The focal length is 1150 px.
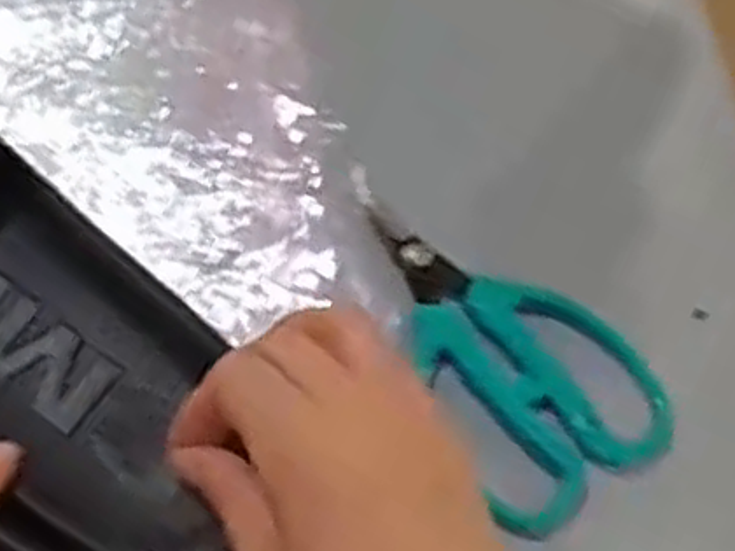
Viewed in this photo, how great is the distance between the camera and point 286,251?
0.403 meters

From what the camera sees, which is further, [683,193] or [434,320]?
[683,193]

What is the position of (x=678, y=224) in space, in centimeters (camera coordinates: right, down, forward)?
(12.0, -2.0, 46.8)

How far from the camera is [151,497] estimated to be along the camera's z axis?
0.356 metres

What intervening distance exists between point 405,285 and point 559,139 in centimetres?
10.6

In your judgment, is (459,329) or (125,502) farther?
(459,329)

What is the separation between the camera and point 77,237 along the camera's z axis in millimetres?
392

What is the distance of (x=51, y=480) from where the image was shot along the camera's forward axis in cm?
35.4

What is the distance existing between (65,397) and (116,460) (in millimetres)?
28

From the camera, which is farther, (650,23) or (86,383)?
(650,23)

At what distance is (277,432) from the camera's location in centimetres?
31.4

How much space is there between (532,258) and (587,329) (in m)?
0.037

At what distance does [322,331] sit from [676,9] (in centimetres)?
26.3

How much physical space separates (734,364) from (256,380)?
19.8cm

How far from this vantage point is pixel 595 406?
0.415 metres

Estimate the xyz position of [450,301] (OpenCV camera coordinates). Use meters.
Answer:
(0.030, 0.009, 0.426)

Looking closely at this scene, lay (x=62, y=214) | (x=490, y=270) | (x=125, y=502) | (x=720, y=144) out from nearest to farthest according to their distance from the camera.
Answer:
1. (x=125, y=502)
2. (x=62, y=214)
3. (x=490, y=270)
4. (x=720, y=144)

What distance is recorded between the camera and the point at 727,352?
1.451 ft

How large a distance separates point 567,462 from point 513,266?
80 millimetres

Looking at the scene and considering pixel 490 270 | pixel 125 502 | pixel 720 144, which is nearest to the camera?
pixel 125 502

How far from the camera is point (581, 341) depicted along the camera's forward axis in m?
0.427

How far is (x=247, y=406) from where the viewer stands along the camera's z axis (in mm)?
320

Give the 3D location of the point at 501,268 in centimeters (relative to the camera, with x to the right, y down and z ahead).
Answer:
(4.9, -0.3, 43.8)
